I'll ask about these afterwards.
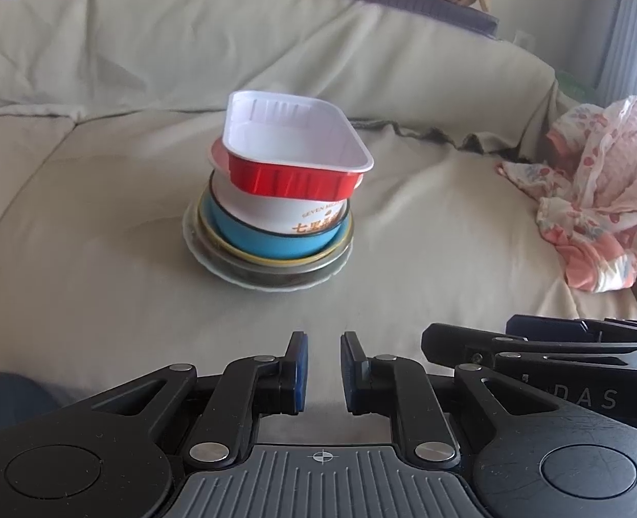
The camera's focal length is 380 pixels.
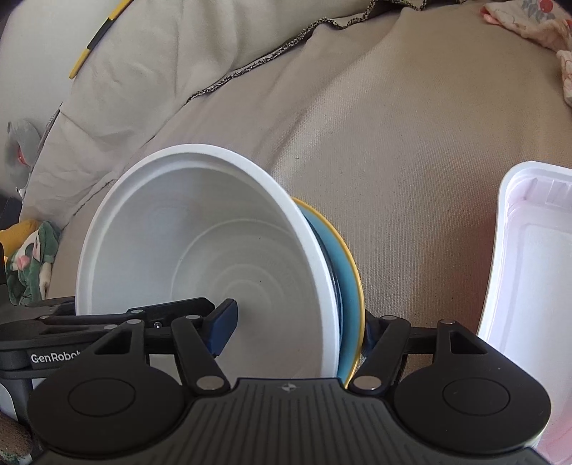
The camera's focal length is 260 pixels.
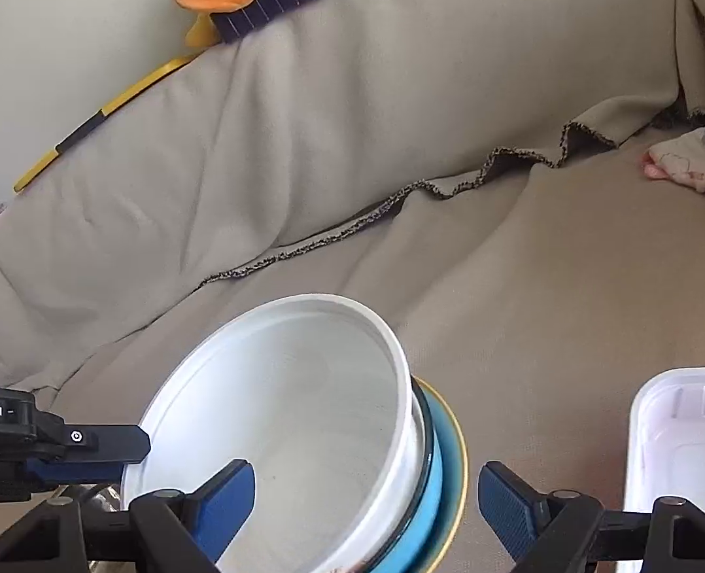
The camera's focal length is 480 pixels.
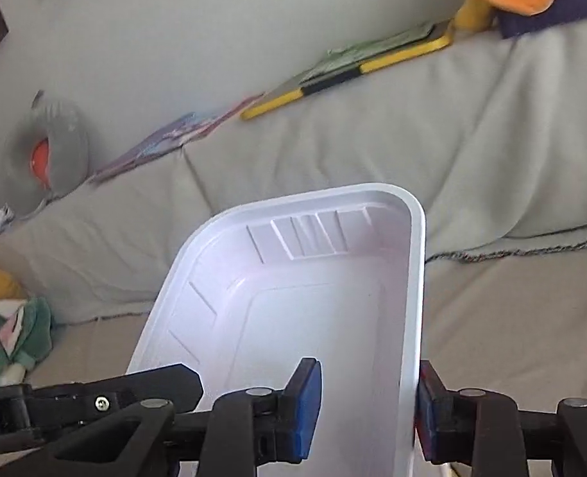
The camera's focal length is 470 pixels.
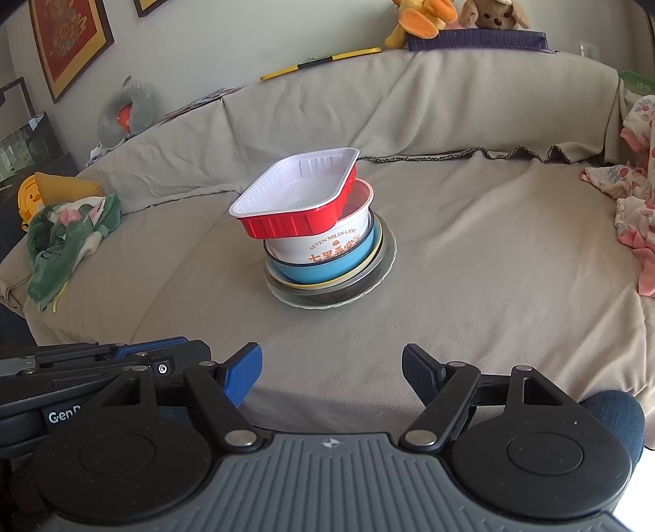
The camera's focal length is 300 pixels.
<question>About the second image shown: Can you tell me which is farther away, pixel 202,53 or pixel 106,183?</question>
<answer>Pixel 106,183 is further away.</answer>
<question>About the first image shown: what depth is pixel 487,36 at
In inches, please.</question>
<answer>Around 28 inches.</answer>
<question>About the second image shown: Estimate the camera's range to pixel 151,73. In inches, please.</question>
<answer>Roughly 17 inches.</answer>
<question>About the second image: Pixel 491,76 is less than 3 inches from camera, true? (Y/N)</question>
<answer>N.</answer>
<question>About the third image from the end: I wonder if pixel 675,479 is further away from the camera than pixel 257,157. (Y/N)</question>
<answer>N.</answer>
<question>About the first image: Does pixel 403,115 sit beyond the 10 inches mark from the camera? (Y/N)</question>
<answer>Y.</answer>
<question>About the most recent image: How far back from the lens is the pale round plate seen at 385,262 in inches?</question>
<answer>About 15 inches from the camera.</answer>
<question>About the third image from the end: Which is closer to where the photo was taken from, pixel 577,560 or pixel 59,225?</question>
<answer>Pixel 577,560 is closer to the camera.</answer>
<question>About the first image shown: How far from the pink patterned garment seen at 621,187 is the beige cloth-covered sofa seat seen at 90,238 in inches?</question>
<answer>I'd say 34 inches.</answer>
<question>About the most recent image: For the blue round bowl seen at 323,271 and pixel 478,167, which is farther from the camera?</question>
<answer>Farther: pixel 478,167</answer>
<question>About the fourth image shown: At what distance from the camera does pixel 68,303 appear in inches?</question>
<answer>Estimated at 46 inches.</answer>
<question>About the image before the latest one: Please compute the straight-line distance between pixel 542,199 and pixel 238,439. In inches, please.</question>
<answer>approx 23 inches</answer>
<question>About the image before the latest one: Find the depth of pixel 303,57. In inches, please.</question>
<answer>It's roughly 34 inches from the lens.</answer>
